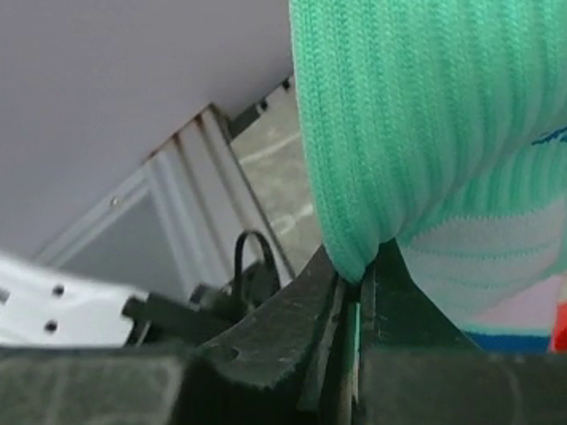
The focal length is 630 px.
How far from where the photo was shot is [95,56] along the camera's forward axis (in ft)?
1.852

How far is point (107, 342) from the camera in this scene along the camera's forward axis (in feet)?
1.146

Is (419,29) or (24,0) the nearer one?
(419,29)

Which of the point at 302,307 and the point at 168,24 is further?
the point at 168,24

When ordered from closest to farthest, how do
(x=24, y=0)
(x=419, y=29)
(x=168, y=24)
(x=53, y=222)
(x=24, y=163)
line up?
(x=419, y=29) → (x=24, y=0) → (x=168, y=24) → (x=24, y=163) → (x=53, y=222)

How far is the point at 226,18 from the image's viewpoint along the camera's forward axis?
57.4 centimetres

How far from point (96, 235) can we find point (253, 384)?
0.639 meters

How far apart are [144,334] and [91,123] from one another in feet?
1.041

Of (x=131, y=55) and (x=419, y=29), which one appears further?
(x=131, y=55)

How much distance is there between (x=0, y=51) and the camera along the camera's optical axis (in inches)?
21.14

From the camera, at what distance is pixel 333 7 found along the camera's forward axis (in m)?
0.095

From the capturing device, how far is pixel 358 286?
106 mm

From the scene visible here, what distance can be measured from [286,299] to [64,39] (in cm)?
50.6

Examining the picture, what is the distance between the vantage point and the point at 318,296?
0.099 m

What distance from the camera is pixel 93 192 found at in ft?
2.194

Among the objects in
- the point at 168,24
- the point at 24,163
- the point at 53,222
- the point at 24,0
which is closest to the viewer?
the point at 24,0

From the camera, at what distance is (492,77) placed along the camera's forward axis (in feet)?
0.299

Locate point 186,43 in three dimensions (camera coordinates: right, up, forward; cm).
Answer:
(-8.8, 15.4, 58.0)

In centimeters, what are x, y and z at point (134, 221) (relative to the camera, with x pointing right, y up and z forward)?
(-14.0, -0.7, 63.5)

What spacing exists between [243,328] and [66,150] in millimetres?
574

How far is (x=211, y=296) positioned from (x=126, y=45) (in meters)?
0.288

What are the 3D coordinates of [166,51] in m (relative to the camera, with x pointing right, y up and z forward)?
(-0.104, 0.146, 0.581)
